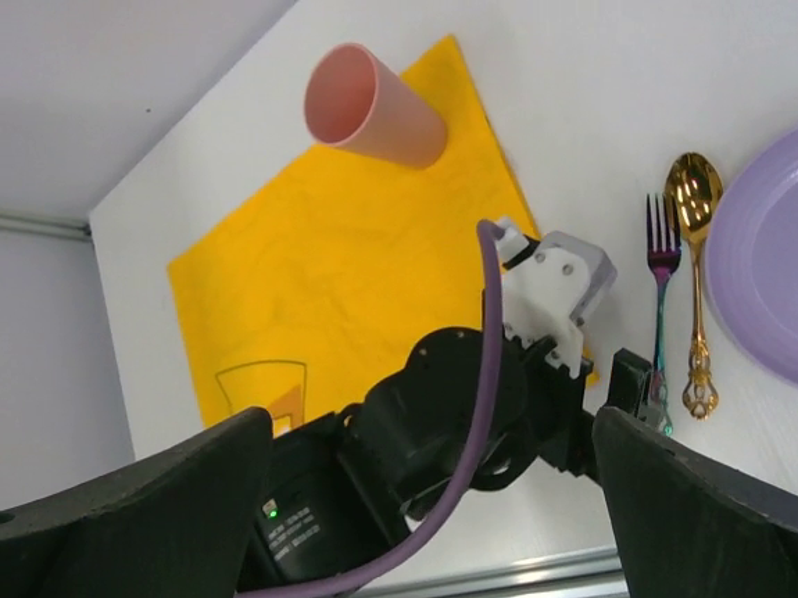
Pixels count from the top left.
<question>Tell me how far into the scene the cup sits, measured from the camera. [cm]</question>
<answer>49.4 centimeters.</answer>
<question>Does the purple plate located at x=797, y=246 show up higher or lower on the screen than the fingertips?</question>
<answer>Higher.</answer>
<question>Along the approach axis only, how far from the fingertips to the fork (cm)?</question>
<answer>26.0 centimeters.</answer>
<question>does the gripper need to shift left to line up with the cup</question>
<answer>Yes.</answer>
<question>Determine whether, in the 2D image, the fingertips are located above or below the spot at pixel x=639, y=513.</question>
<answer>Above.</answer>
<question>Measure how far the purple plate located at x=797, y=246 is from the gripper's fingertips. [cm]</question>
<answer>36.1 centimeters.</answer>
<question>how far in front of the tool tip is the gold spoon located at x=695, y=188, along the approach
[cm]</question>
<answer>26.6 centimeters.</answer>
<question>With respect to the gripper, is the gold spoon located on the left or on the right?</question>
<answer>Right.</answer>
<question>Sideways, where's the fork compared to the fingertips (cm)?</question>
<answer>18.2 centimeters right.</answer>
